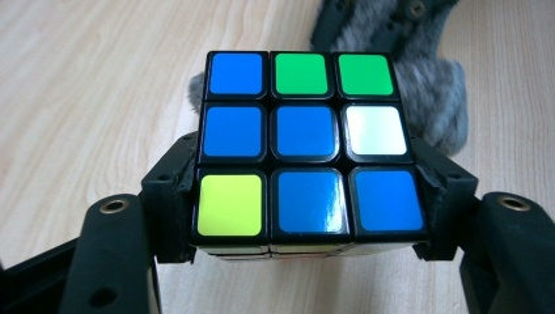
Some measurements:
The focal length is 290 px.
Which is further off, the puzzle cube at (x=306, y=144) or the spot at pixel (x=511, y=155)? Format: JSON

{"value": "spot at pixel (x=511, y=155)"}

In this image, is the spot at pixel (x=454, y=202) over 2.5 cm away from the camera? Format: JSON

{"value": true}

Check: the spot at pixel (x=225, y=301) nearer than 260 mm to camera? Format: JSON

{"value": true}

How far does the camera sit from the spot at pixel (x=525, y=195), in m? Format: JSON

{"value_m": 0.147}

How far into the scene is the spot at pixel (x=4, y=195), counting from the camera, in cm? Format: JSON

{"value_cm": 18.2}

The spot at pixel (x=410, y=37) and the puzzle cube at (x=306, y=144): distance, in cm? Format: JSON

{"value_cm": 8.7}

